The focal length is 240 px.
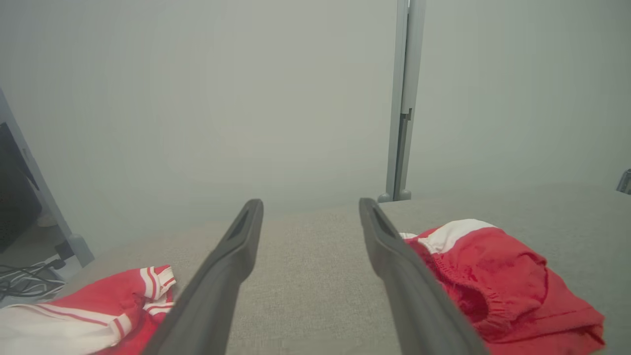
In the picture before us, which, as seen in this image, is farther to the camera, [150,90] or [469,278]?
[150,90]

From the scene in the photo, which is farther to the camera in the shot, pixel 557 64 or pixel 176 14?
pixel 557 64

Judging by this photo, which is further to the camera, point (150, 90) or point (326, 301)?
point (150, 90)

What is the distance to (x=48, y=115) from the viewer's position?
54.7 cm

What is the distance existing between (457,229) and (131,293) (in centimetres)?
38.7

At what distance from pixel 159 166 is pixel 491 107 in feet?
3.197

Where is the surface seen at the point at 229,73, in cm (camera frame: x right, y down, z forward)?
(-20.9, -28.5, 58.5)

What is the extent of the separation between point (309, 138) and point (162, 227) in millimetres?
506

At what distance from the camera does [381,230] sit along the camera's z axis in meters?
0.086

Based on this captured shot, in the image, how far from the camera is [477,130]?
2.430ft

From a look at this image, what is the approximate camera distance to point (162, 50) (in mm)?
541

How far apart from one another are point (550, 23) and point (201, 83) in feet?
3.170

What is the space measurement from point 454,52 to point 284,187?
604mm

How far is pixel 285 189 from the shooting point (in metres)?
0.729

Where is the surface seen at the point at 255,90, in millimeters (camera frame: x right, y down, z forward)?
(-150, -252, 610)

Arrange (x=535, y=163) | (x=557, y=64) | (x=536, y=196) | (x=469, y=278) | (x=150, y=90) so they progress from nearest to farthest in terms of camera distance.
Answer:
(x=469, y=278), (x=536, y=196), (x=150, y=90), (x=557, y=64), (x=535, y=163)

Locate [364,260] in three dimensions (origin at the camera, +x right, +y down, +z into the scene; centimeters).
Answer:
(6.5, 9.4, 31.9)

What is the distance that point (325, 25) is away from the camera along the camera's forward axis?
0.576 metres

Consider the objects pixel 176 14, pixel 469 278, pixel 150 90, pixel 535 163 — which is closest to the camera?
pixel 469 278

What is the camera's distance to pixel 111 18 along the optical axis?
0.498 m

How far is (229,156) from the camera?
2.179ft

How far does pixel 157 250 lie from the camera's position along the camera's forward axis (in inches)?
15.34

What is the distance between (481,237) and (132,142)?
0.762 m
